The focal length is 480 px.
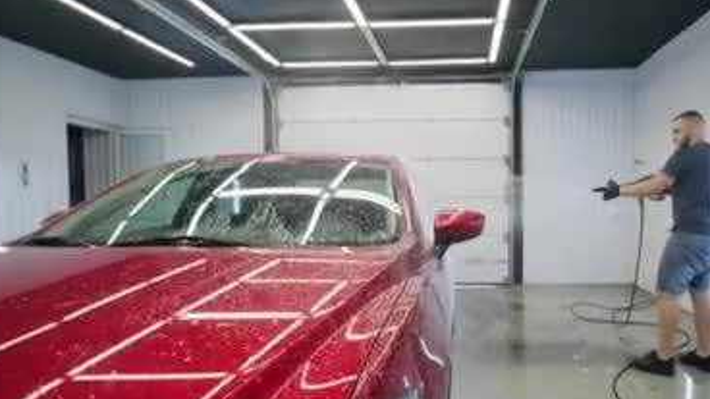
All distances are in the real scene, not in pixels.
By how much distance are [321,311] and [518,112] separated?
581 centimetres

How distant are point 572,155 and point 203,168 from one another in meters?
5.15

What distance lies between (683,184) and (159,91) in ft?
21.9

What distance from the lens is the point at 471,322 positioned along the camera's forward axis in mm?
4188

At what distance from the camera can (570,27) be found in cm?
461

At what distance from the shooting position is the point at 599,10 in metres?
4.19

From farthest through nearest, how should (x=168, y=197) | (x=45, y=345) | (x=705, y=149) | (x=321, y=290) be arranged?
(x=705, y=149) → (x=168, y=197) → (x=321, y=290) → (x=45, y=345)

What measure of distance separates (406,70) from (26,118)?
4.26 m

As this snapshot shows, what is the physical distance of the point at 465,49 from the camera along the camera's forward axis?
5.40 metres

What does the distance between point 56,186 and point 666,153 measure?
22.9 feet

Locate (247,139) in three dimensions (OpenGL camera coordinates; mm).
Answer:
(-1381, 792, -6905)

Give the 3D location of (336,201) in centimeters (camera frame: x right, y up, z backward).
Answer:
(-5, -1, -168)

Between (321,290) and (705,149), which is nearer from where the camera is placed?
(321,290)

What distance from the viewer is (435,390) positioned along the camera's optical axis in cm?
87

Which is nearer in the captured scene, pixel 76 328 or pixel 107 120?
pixel 76 328

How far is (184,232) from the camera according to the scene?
1.58m

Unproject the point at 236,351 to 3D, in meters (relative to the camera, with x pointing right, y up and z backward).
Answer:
(-0.16, -0.22, -0.72)

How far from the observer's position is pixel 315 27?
4951 mm

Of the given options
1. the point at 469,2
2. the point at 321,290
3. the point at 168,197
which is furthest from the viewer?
the point at 469,2

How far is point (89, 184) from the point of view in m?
7.39

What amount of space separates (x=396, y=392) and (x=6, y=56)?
6.43 metres

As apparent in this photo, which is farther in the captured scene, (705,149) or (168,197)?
(705,149)

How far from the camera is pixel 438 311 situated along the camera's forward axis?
1320mm
